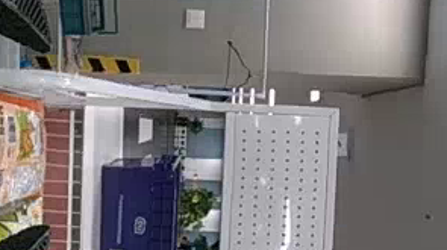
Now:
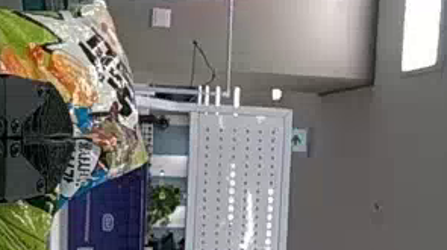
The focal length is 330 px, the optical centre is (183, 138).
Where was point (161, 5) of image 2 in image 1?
[194, 6]
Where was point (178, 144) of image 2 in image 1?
[211, 147]
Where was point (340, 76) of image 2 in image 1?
[386, 75]
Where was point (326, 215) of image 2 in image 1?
[369, 224]
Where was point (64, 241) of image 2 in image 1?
[96, 243]
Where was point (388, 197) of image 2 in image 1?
[442, 207]
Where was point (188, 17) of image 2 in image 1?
[223, 17]
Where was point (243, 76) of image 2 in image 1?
[280, 76]
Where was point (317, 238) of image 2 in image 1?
[359, 248]
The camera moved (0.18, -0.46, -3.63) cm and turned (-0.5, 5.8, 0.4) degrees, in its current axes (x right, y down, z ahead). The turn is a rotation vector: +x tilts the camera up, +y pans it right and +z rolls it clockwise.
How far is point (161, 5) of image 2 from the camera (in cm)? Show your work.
Same point in image 1: (194, 6)
Lens distortion: small
With the camera's turn undone = (194, 6) rotated by (0.5, -5.8, -0.4) degrees = (160, 2)
Disparity in y = 2 − 5 = -3 px, too small to triangulate
Depth ≈ 222.3 cm
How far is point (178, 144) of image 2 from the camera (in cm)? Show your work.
Same point in image 1: (211, 147)
Lens distortion: small
With the camera's turn undone = (211, 147) rotated by (0.5, -5.8, -0.4) degrees = (178, 144)
Disparity in x = 178 − 178 = 0 px, too small to triangulate
Depth ≈ 1190.5 cm
